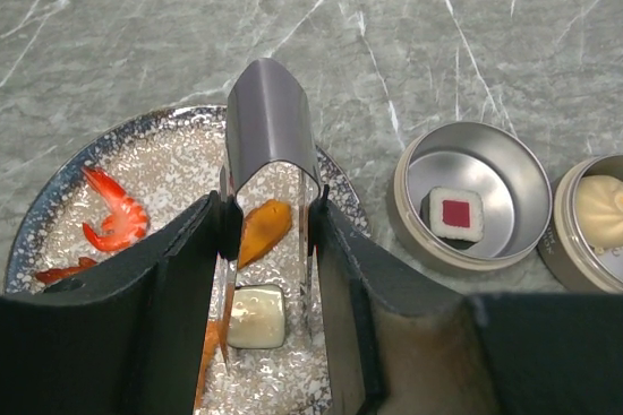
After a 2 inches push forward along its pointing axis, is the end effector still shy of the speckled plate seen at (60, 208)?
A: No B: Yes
B

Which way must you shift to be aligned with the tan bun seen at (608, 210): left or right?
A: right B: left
A

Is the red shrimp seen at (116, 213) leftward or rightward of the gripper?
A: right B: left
B

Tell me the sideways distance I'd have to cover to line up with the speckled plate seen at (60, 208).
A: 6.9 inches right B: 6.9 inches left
B

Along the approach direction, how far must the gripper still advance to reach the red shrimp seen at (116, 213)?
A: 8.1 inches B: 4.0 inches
B

